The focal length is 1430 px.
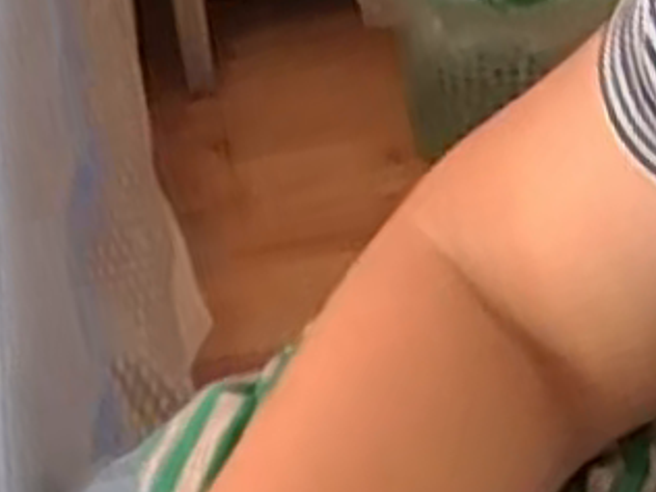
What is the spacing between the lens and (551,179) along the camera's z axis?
15.43 inches

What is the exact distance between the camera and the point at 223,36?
4.649 ft

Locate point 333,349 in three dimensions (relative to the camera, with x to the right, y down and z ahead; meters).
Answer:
(0.001, 0.028, 0.394)

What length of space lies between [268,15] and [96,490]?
0.968 m

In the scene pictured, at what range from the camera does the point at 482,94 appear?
1.299 metres

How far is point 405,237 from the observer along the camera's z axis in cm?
40.8

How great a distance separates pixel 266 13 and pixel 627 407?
107.4 cm

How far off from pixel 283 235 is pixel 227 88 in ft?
0.572

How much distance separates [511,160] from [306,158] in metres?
0.964

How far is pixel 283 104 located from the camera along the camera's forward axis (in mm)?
1388

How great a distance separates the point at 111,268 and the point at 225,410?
36.3 cm

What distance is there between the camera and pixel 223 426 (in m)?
0.505

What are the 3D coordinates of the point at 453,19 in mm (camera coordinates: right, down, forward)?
(106, -191, 1205)

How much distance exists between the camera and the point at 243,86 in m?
1.391

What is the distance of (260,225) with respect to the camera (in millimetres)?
1302

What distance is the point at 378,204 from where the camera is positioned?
4.402 ft

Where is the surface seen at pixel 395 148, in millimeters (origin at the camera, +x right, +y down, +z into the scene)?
(65, -94, 1371)
